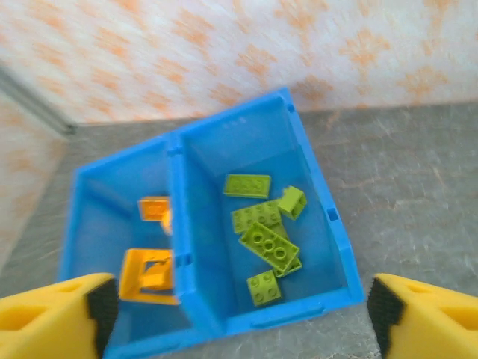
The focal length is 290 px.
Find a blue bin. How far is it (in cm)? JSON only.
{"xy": [258, 136], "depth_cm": 39.5}
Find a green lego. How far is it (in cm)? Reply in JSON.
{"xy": [293, 202], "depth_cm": 35.9}
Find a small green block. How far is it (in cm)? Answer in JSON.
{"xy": [264, 289], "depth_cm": 33.1}
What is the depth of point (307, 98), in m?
0.45
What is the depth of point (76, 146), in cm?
61.5
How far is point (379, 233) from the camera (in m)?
0.34
